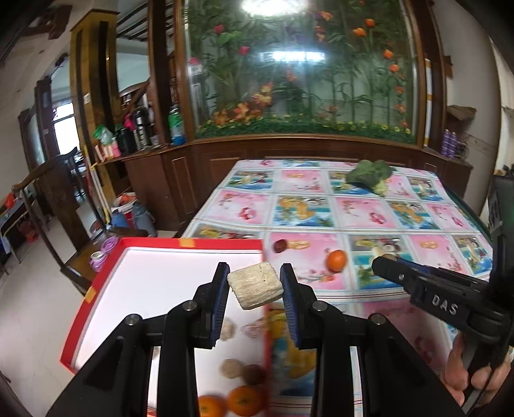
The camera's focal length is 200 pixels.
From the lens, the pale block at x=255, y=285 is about 4.0 in away.
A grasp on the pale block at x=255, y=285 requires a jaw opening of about 1.0 in.
